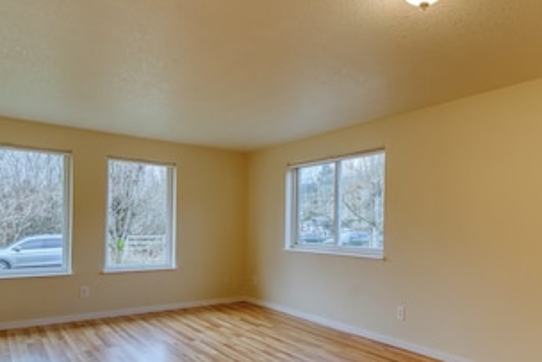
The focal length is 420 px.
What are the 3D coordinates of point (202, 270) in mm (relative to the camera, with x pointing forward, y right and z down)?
(6237, -927, 1346)

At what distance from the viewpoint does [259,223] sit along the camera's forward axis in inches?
249

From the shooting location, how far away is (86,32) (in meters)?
2.84

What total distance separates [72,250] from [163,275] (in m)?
1.14

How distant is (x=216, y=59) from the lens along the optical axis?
10.1 ft

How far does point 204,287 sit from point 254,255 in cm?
85

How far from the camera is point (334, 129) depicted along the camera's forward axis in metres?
4.94

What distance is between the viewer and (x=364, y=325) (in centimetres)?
430

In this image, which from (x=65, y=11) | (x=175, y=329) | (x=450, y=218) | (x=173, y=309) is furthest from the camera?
(x=173, y=309)

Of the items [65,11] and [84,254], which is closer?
[65,11]

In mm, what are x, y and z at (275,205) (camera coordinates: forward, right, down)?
(5976, 131, 391)

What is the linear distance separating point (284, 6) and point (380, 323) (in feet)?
10.5

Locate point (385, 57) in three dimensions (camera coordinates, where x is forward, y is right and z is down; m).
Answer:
(2.84, 0.82, -0.82)

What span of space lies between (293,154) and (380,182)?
160 centimetres

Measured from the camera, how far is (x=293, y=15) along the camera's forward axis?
7.82ft

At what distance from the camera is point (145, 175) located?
6.04 m

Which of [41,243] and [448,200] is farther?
[41,243]

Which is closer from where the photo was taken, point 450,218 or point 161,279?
point 450,218

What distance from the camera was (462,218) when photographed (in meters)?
3.38

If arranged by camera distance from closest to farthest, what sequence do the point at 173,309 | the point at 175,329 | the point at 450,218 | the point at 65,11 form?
the point at 65,11
the point at 450,218
the point at 175,329
the point at 173,309

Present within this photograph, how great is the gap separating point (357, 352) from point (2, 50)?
11.9 ft

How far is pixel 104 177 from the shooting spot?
5.67 meters

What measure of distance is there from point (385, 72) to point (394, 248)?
5.94ft
